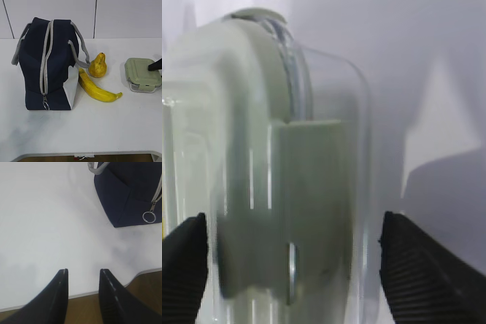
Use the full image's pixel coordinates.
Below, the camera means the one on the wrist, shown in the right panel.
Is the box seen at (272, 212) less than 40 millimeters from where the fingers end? Yep
